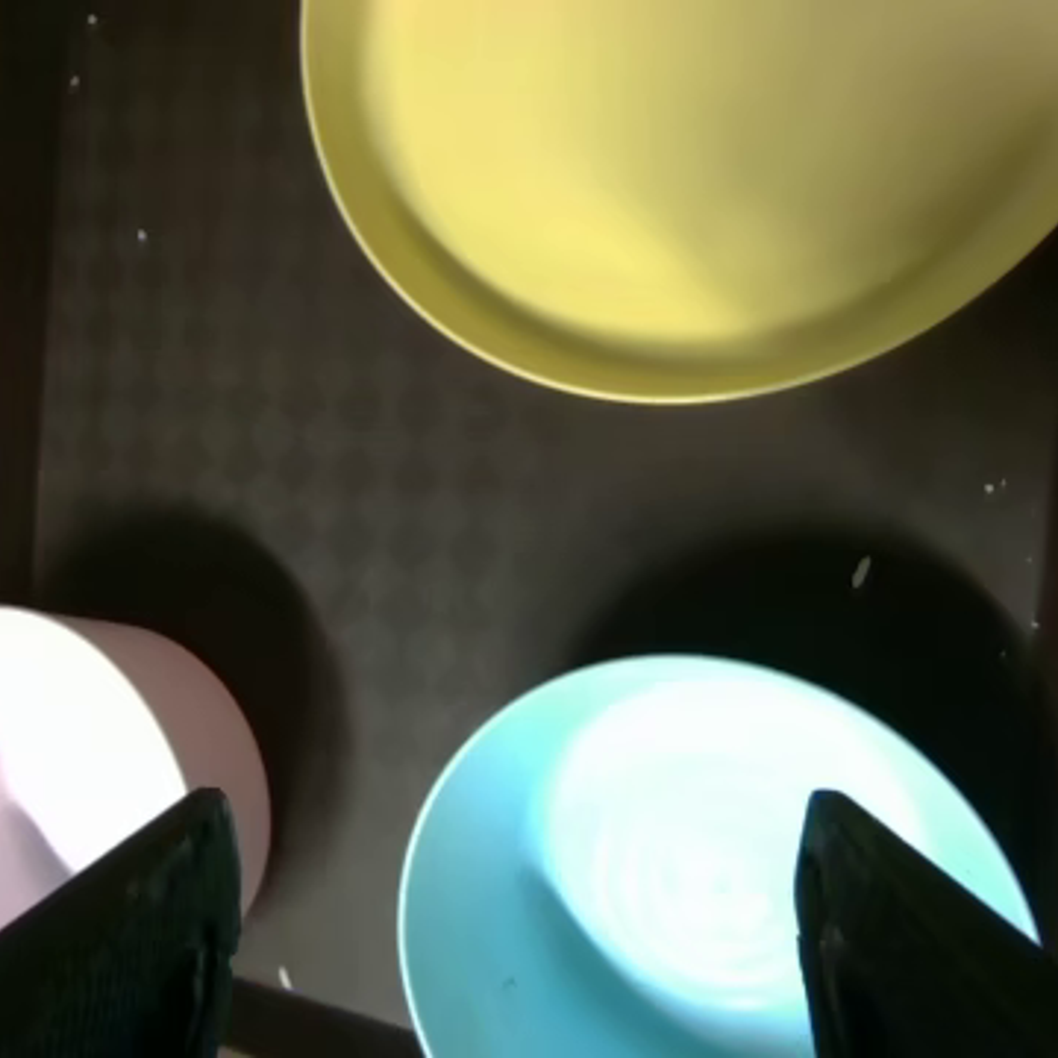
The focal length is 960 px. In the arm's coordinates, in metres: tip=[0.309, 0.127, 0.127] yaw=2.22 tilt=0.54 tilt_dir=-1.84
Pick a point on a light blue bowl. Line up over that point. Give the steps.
Light blue bowl: at (568, 953)
Going straight down, the gripper lands at: (700, 682)
Error right in the picture ≈ -0.031 m
Error up in the picture ≈ -0.068 m
Picture right, in the arm's axes = (cos(yaw), sin(yaw)) = (cos(2.22), sin(2.22)) = (-0.605, 0.797)
Picture up, in the arm's axes = (-sin(yaw), cos(yaw)) = (-0.797, -0.605)
Move = error right * picture right + error up * picture up = -0.031 * (-0.605, 0.797) + (-0.068) * (-0.797, -0.605) = (0.073, 0.016) m
Target = tip + move = (0.309, 0.127) + (0.073, 0.016) = (0.382, 0.143) m
Distance to move = sqrt(0.073^2 + 0.016^2) = 0.075 m
Lined up already (within 0.02 m)? 0.075 >= 0.02, so no
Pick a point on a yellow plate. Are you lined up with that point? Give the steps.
Yellow plate: at (680, 192)
Going straight down, the gripper lands at: (700, 682)
Error right in the picture ≈ -0.006 m
Error up in the picture ≈ 0.109 m
Picture right, in the arm's axes = (cos(yaw), sin(yaw)) = (cos(2.22), sin(2.22)) = (-0.605, 0.797)
Picture up, in the arm's axes = (-sin(yaw), cos(yaw)) = (-0.797, -0.605)
Move = error right * picture right + error up * picture up = -0.006 * (-0.605, 0.797) + 0.109 * (-0.797, -0.605) = (-0.083, -0.071) m
Target = tip + move = (0.309, 0.127) + (-0.083, -0.071) = (0.226, 0.056) m
Distance to move = sqrt((-0.083)^2 + (-0.071)^2) = 0.109 m
Lined up (within 0.02 m)? 0.109 >= 0.02, so no
